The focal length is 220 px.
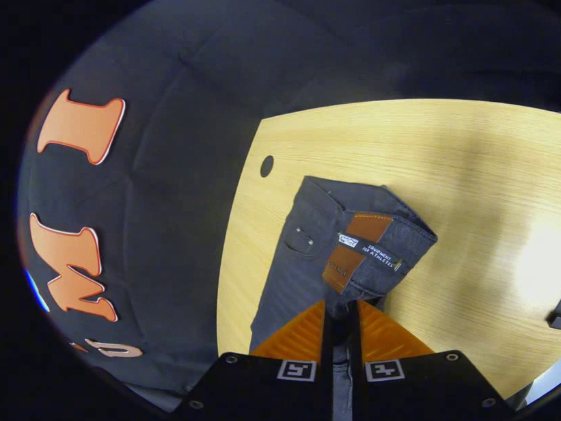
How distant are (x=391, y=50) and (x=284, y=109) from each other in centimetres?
38.6

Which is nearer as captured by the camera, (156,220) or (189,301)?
(156,220)

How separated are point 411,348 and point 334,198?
0.247 meters

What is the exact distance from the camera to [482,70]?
31.7cm

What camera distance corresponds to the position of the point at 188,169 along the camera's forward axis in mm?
497

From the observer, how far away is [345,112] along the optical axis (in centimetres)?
32.6

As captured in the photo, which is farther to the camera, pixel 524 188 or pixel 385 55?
pixel 385 55

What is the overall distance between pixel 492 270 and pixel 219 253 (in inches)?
24.80

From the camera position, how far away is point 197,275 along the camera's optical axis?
0.597 metres

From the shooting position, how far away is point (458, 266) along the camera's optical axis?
153mm

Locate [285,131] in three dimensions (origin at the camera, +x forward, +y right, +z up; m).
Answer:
(0.457, 0.005, 0.196)

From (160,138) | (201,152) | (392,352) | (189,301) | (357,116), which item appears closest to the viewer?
(392,352)

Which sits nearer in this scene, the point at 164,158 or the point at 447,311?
the point at 447,311

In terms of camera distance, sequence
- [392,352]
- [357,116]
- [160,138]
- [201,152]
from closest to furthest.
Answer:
[392,352]
[357,116]
[160,138]
[201,152]

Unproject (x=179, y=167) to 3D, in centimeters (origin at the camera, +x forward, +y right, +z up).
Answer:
(48.2, -24.9, 11.2)

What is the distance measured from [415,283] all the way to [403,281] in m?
0.015

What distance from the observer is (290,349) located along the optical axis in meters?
0.083

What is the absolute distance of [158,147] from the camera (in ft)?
1.412

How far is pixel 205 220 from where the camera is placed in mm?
570

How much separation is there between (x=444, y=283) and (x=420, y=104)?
0.834 feet

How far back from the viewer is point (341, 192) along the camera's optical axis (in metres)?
0.288

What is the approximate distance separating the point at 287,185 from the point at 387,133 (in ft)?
0.692

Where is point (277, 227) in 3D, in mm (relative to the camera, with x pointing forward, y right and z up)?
(409, -6, -37)
